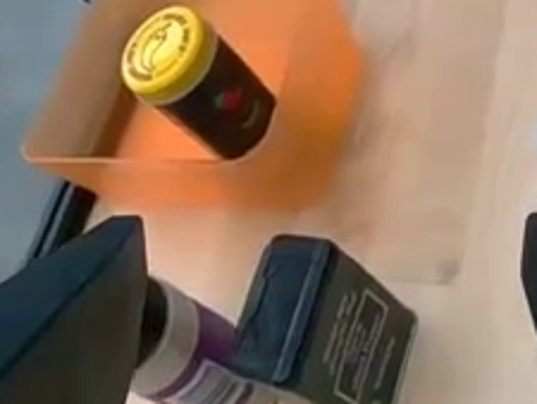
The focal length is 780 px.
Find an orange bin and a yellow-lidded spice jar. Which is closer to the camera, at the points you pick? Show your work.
Orange bin: pixel (101, 139), depth ≈ 50.8 cm
Yellow-lidded spice jar: pixel (187, 75), depth ≈ 35.5 cm
Comparison: 35.5 < 50.8
Closer to the camera: yellow-lidded spice jar
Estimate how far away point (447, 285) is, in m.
0.345
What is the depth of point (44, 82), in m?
2.249
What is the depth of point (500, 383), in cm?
31.1
